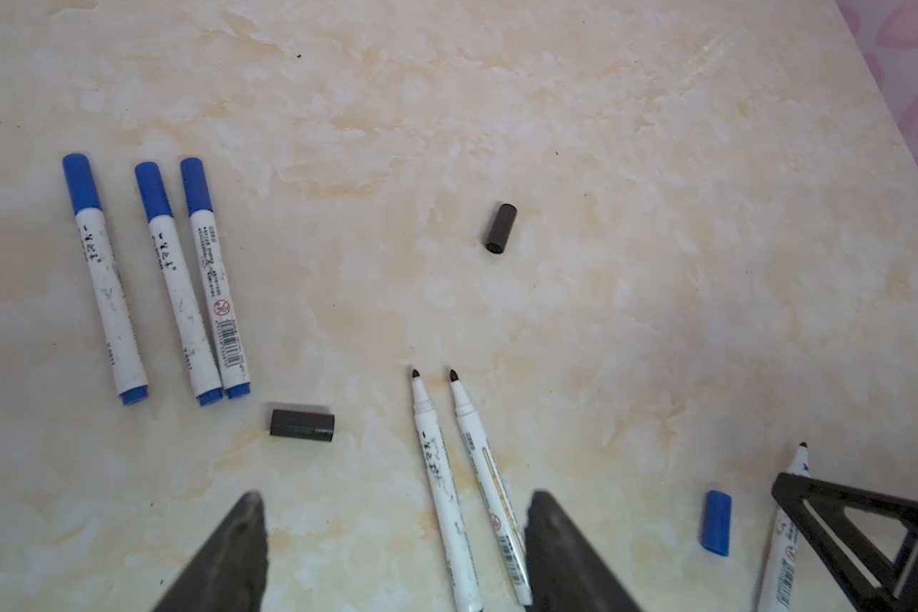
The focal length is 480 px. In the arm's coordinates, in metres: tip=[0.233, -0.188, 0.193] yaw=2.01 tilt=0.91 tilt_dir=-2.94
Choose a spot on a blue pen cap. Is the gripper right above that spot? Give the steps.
Blue pen cap: pixel (194, 177)
Where the gripper would land: (287, 490)
Error right in the picture ≈ -0.068 m
Error up in the picture ≈ 0.161 m
Picture right, in the arm's axes = (cos(yaw), sin(yaw)) = (cos(2.01), sin(2.01)) = (-0.425, 0.905)
Picture up, in the arm's axes = (-sin(yaw), cos(yaw)) = (-0.905, -0.425)
Move = error right * picture right + error up * picture up = -0.068 * (-0.425, 0.905) + 0.161 * (-0.905, -0.425) = (-0.117, -0.130) m
Target = tip + move = (0.233, -0.188) + (-0.117, -0.130) = (0.116, -0.318) m
Distance to move = sqrt((-0.117)^2 + (-0.130)^2) = 0.175 m
Lined up (within 0.02 m)? 0.175 >= 0.02, so no
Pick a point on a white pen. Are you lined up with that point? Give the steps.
White pen: pixel (427, 422)
Where the gripper would land: (287, 490)
Error right in the picture ≈ 0.077 m
Error up in the picture ≈ 0.032 m
Picture right, in the arm's axes = (cos(yaw), sin(yaw)) = (cos(2.01), sin(2.01)) = (-0.425, 0.905)
Picture up, in the arm's axes = (-sin(yaw), cos(yaw)) = (-0.905, -0.425)
Move = error right * picture right + error up * picture up = 0.077 * (-0.425, 0.905) + 0.032 * (-0.905, -0.425) = (-0.062, 0.056) m
Target = tip + move = (0.233, -0.188) + (-0.062, 0.056) = (0.171, -0.132) m
Distance to move = sqrt((-0.062)^2 + 0.056^2) = 0.084 m
Lined up (within 0.02 m)? 0.084 >= 0.02, so no
